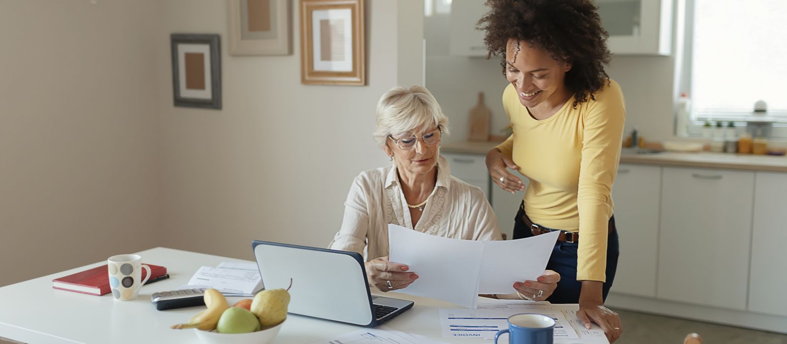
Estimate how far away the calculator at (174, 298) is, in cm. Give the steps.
Endpoints: (151, 301), (203, 295)
Real span ≈ 13.3 cm
Apparent span = √((203 − 151)² + (301 − 295)²) = 52 px
Focal length ≈ 670 px
Distance from the camera = focal length × real span ÷ apparent span = 670 × 13.3 ÷ 52 = 171.4 cm
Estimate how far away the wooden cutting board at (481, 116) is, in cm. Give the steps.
Endpoints: (481, 91), (478, 142)
Real span ≈ 35.0 cm
Apparent span = √((481 − 478)² + (142 − 91)²) = 51 px
Distance from the camera = focal length × real span ÷ apparent span = 670 × 35.0 ÷ 51 = 459.8 cm
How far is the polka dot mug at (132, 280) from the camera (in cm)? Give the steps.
Endpoints: (129, 254), (129, 300)
Real span ≈ 12.0 cm
Apparent span = 300 − 254 = 46 px
Distance from the camera = focal length × real span ÷ apparent span = 670 × 12.0 ÷ 46 = 174.8 cm
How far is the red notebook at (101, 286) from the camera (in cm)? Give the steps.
Endpoints: (65, 290), (162, 266)
Real span ≈ 27.1 cm
Apparent span = √((162 − 65)² + (290 − 266)²) = 100 px
Distance from the camera = focal length × real span ÷ apparent span = 670 × 27.1 ÷ 100 = 181.6 cm
